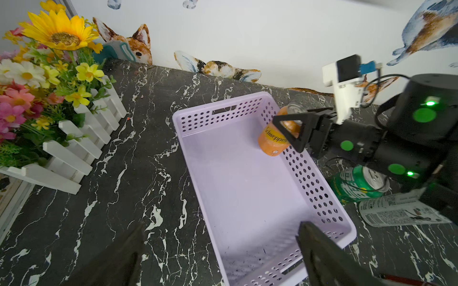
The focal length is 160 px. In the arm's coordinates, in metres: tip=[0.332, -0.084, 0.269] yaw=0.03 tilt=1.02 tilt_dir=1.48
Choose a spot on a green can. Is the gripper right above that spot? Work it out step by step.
Green can: at (368, 180)
Where the gripper would land: (198, 238)
Gap right in the picture ≈ 0.312 m
Gap up in the picture ≈ 0.091 m
Picture right, in the arm's axes = (cos(yaw), sin(yaw)) = (cos(0.03), sin(0.03)) = (1.000, 0.030)
Picture up, in the arm's axes = (-sin(yaw), cos(yaw)) = (-0.030, 1.000)
Move = gap right × picture right + gap up × picture up = 0.312 × (1.000, 0.030) + 0.091 × (-0.030, 1.000) = (0.309, 0.100) m
New position = tip + move = (0.332, -0.084) + (0.309, 0.100) = (0.641, 0.016) m
Length of the move = √(0.309² + 0.100²) = 0.325 m
Lined up (within 0.02 m)? 0.325 ≥ 0.02, so no
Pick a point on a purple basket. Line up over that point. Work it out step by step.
Purple basket: at (258, 193)
Where the gripper would land: (198, 238)
Gap right in the picture ≈ 0.131 m
Gap up in the picture ≈ 0.087 m
Picture right, in the arm's axes = (cos(yaw), sin(yaw)) = (cos(0.03), sin(0.03)) = (1.000, 0.030)
Picture up, in the arm's axes = (-sin(yaw), cos(yaw)) = (-0.030, 1.000)
Move = gap right × picture right + gap up × picture up = 0.131 × (1.000, 0.030) + 0.087 × (-0.030, 1.000) = (0.128, 0.091) m
New position = tip + move = (0.332, -0.084) + (0.128, 0.091) = (0.460, 0.007) m
Length of the move = √(0.128² + 0.091²) = 0.157 m
Already lined up (within 0.02 m)? 0.157 ≥ 0.02, so no
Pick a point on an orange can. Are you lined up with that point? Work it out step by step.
Orange can: at (272, 142)
Where the gripper would land: (198, 238)
Gap right in the picture ≈ 0.152 m
Gap up in the picture ≈ 0.182 m
Picture right, in the arm's axes = (cos(yaw), sin(yaw)) = (cos(0.03), sin(0.03)) = (1.000, 0.030)
Picture up, in the arm's axes = (-sin(yaw), cos(yaw)) = (-0.030, 1.000)
Move = gap right × picture right + gap up × picture up = 0.152 × (1.000, 0.030) + 0.182 × (-0.030, 1.000) = (0.147, 0.187) m
New position = tip + move = (0.332, -0.084) + (0.147, 0.187) = (0.479, 0.103) m
Length of the move = √(0.147² + 0.187²) = 0.238 m
Lined up (within 0.02 m)? 0.238 ≥ 0.02, so no
